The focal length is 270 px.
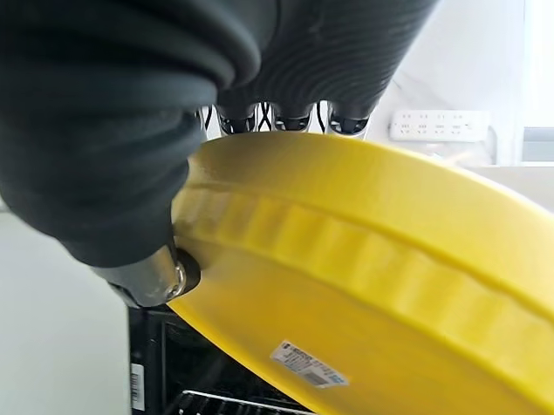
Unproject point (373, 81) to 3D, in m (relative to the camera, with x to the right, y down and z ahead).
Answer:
(0.027, -0.036, 0.082)

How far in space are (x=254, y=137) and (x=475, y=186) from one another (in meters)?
0.064

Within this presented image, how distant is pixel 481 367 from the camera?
6.2 centimetres

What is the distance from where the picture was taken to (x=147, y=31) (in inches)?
1.66

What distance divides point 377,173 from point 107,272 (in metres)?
0.077

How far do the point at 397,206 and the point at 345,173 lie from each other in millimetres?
16

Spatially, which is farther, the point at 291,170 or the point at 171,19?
the point at 291,170

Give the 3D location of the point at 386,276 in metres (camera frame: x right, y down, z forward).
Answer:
(0.026, 0.017, 0.067)

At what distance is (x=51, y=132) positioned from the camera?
43mm

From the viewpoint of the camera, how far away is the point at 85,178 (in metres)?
0.049

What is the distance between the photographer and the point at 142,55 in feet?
0.146

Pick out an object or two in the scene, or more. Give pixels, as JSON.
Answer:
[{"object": "yellow dish", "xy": [382, 287]}]

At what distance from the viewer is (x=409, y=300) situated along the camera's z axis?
65 millimetres

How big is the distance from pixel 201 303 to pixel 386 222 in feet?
0.307

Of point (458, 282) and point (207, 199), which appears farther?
point (207, 199)

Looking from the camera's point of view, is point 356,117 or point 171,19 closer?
point 171,19

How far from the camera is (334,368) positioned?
3.90 inches

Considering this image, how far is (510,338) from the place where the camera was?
62mm
